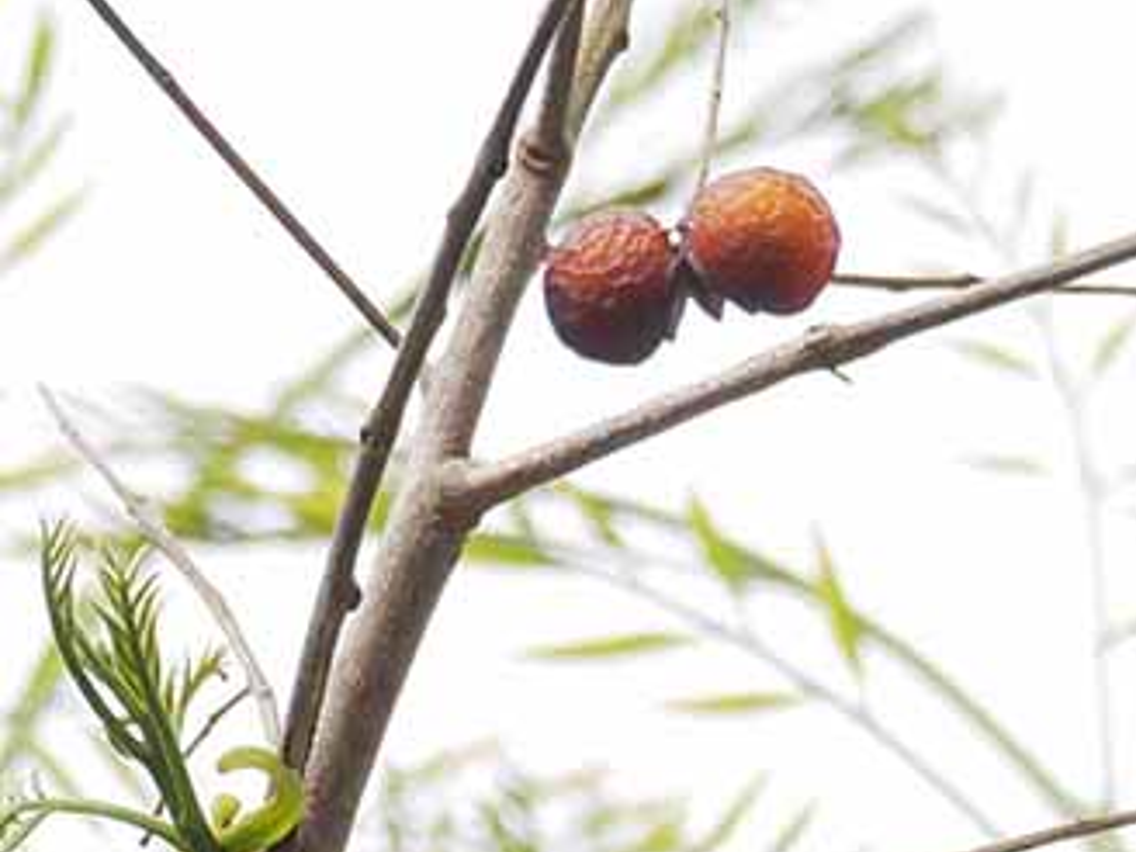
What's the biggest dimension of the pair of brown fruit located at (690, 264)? around 3.8cm
